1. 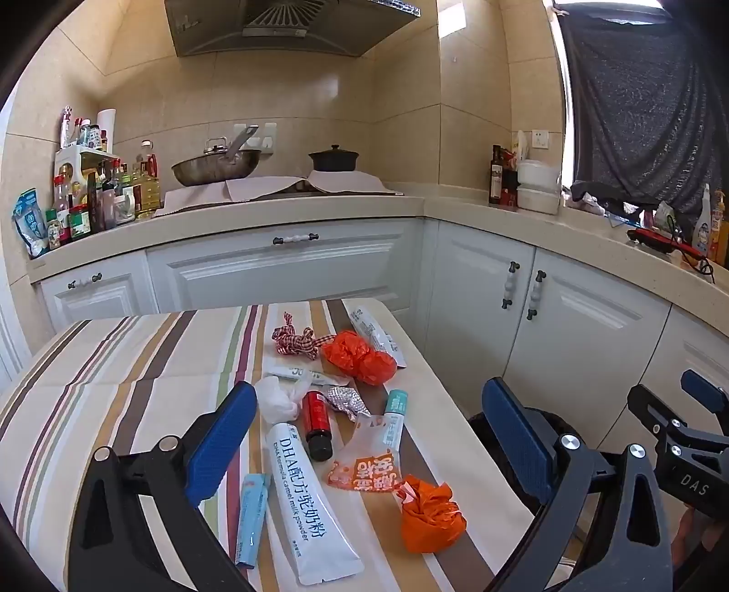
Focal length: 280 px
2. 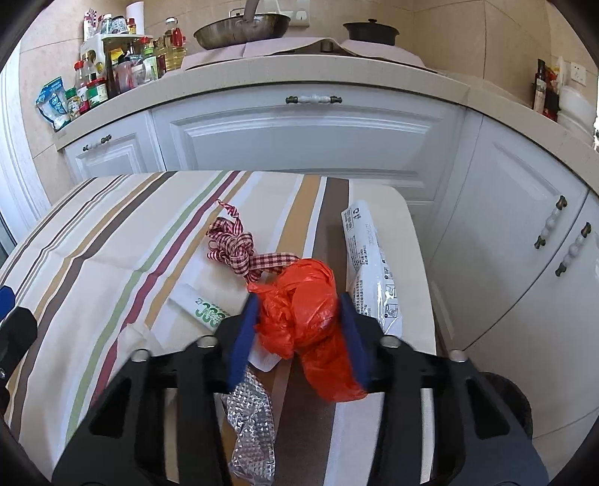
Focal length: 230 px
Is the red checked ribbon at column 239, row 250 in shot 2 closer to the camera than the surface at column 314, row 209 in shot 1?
yes
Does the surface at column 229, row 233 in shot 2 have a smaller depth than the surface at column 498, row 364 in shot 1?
yes
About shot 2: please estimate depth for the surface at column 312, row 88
around 41.2 cm
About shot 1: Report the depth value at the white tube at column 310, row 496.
around 15.9 cm
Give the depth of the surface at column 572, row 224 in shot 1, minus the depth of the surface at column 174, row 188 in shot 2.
52.3 cm
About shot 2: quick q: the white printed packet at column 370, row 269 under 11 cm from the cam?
no
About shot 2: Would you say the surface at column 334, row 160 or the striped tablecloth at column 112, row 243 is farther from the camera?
the surface at column 334, row 160
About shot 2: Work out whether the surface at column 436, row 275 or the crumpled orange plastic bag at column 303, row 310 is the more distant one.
the surface at column 436, row 275
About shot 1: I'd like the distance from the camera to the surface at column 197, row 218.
around 53.3 cm
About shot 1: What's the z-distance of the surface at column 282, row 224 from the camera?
around 65.0 cm
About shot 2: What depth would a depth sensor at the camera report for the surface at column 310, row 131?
around 48.7 cm
